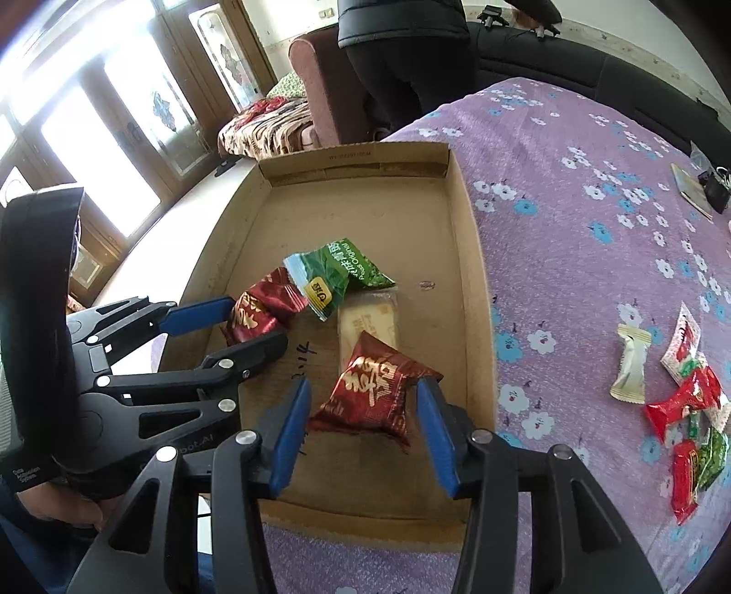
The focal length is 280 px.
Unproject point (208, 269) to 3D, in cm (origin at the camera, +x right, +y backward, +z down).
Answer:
(-13.0, -20.7, -3.3)

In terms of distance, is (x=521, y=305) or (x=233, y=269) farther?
(x=233, y=269)

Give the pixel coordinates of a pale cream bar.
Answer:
(370,320)

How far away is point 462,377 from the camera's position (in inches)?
6.33

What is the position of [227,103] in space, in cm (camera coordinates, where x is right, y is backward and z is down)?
(-143.3, -208.7, -214.2)

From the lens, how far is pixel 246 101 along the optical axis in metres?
2.264

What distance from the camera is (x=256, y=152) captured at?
174.5cm

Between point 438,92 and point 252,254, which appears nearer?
point 252,254

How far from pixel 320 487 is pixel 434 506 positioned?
6.7cm

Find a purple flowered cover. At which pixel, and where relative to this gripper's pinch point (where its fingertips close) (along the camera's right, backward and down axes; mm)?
[594,229], offset (215, -61, -112)

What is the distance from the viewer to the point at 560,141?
0.852ft

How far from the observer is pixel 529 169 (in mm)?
241

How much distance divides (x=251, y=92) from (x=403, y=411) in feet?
11.380

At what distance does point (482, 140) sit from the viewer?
27.9 cm

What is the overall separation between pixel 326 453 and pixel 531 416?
12.6 centimetres

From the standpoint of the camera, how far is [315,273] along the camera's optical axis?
174 millimetres

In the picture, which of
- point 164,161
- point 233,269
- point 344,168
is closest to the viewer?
point 233,269

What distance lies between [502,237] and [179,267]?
1992 millimetres

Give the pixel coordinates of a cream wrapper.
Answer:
(631, 366)

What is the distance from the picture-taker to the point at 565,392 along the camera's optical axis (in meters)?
0.140
